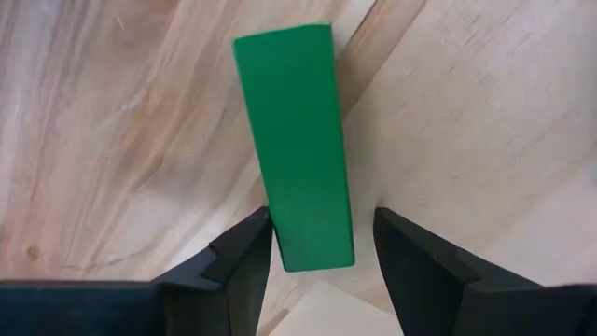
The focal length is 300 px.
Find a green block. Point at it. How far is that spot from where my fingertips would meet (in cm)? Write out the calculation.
Where the fingertips would meet: pixel (328, 223), depth ≈ 11.0 cm
Green block: pixel (284, 57), depth ≈ 7.4 cm
Ahead = object depth - fingertip depth = 7.4 - 11.0 = -3.6 cm
Right of the fingertips ≈ -1.4 cm
Down from the fingertips ≈ -4.7 cm
Distance = √(ahead² + right² + down²) = √((-3.6)² + (-1.4)² + (-4.7)²) = 6.1 cm
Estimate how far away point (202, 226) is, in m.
0.116
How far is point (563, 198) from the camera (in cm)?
10.9
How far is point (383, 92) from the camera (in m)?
0.092
